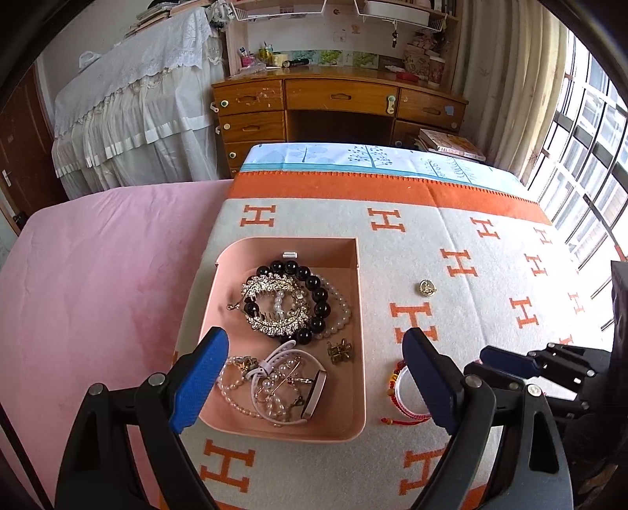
- Euclidean the pink rectangular jewellery box at <275, 426>–the spot at <513, 310>: 0.30 m
- the spot at <249, 385> vs the spot at <368, 66> farther: the spot at <368, 66>
- shallower of the pink rectangular jewellery box at <275, 426> and the spot at <513, 310>: the pink rectangular jewellery box at <275, 426>
- nearest to cam (the spot at <328, 379>|the spot at <405, 193>): the spot at <328, 379>
